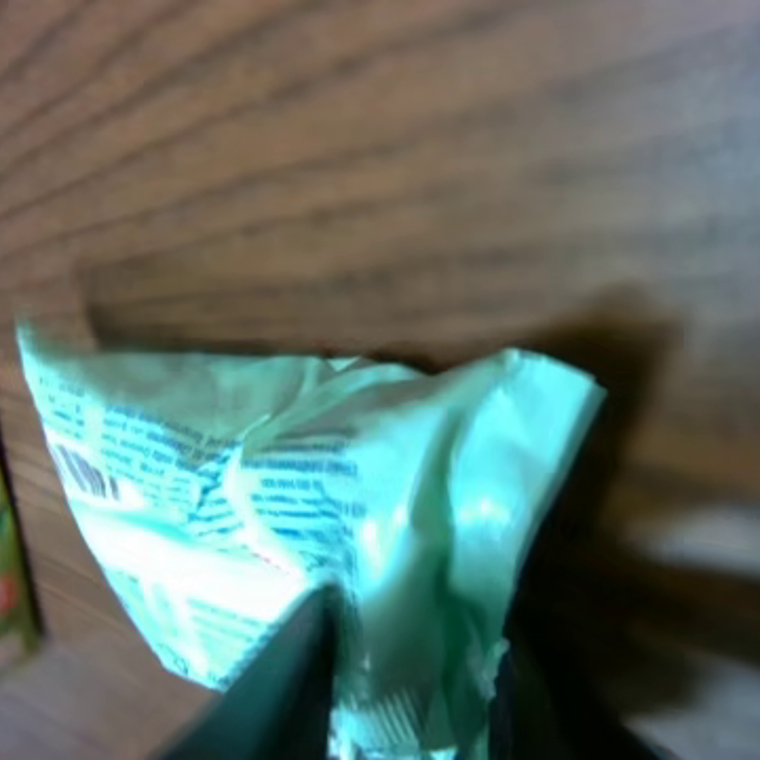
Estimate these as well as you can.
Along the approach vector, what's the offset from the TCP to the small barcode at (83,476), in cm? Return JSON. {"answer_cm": 4.5}
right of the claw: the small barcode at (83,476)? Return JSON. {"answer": false}
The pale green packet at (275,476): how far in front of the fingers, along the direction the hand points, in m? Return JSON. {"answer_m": 0.010}
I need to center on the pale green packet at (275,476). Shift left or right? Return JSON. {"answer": "left"}
